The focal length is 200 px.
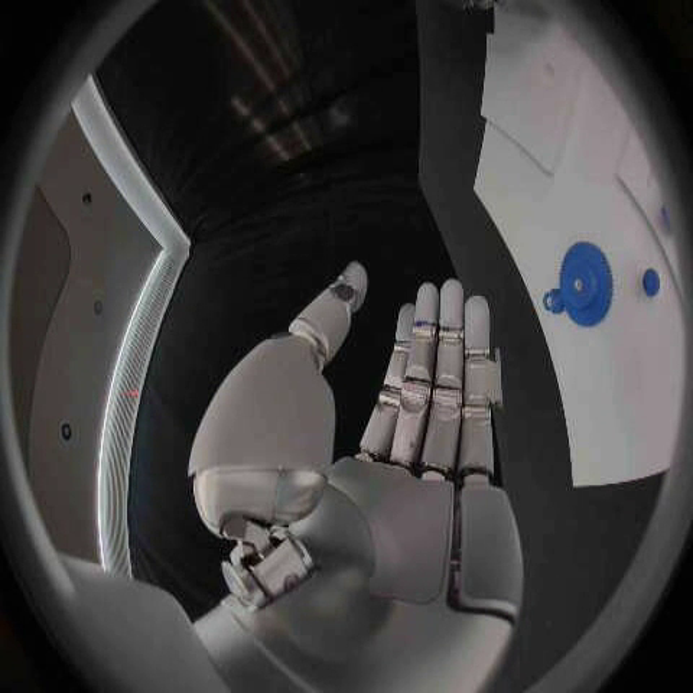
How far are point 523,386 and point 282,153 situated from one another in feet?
4.240

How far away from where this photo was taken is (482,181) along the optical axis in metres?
0.242

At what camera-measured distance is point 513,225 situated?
19.5 centimetres

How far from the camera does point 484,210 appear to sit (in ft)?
0.867

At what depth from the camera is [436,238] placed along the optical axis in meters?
0.761

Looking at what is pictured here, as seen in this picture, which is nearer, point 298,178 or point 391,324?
point 391,324

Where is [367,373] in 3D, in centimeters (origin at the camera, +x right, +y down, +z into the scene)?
(6.1, 7.0, 65.3)

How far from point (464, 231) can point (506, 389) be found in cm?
28.0

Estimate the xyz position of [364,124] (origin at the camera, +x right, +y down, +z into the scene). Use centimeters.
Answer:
(8.1, -93.3, 78.4)

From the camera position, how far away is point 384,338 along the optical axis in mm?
681

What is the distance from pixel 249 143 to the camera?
2.554ft

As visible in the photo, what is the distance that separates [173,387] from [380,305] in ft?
3.612

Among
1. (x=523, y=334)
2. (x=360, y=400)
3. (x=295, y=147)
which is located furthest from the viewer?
(x=295, y=147)

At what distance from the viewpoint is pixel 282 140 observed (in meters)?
0.811

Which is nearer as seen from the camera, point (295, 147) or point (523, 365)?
point (523, 365)

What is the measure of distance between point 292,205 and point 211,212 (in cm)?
62.2

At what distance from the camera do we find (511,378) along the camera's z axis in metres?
0.257

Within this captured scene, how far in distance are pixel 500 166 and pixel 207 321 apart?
1200 mm

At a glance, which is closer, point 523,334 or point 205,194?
point 523,334

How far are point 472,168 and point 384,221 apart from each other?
637 millimetres

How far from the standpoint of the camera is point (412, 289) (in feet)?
2.366

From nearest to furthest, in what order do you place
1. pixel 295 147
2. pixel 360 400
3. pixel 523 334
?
pixel 523 334
pixel 360 400
pixel 295 147

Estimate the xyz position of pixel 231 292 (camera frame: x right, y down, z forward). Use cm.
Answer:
(-61.2, -22.9, 91.0)
